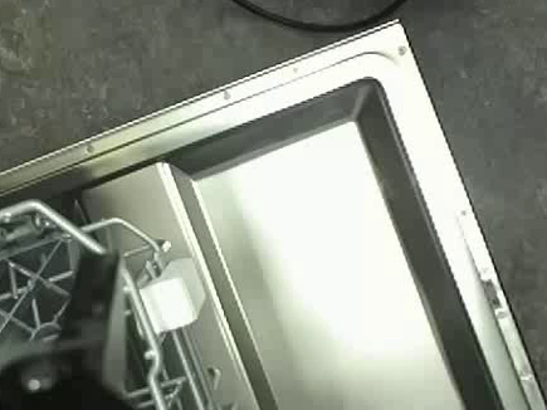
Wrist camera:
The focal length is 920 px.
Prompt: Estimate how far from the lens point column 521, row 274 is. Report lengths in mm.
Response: 1193 mm.

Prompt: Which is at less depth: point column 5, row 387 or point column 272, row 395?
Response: Point column 5, row 387.

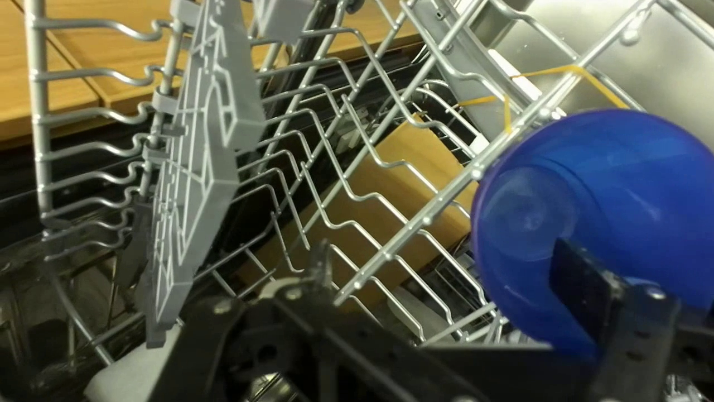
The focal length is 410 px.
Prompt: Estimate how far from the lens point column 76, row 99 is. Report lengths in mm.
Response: 249 mm.

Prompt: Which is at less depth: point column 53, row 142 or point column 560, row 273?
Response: Point column 560, row 273.

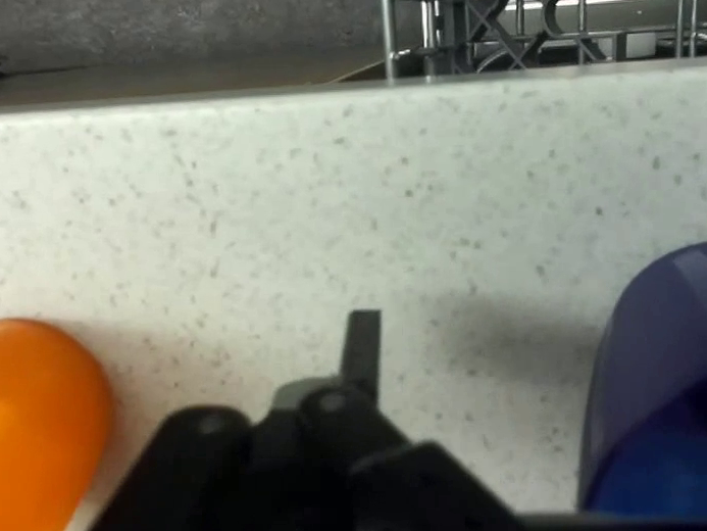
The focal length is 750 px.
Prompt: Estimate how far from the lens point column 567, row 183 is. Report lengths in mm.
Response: 175 mm.

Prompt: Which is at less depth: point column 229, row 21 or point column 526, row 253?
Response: Point column 526, row 253.

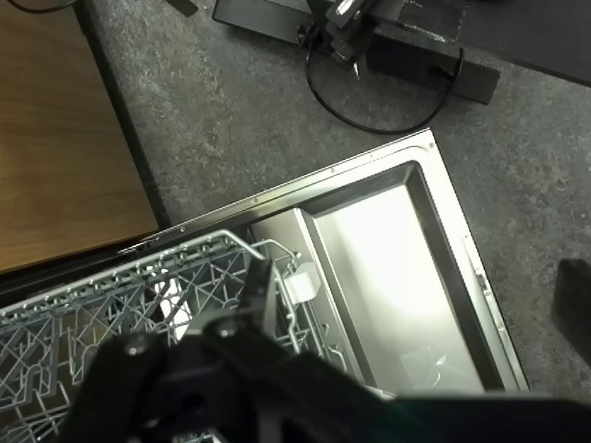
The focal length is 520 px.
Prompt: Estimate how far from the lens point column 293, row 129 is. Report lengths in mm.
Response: 1207 mm.

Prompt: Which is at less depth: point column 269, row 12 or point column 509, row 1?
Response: Point column 509, row 1.

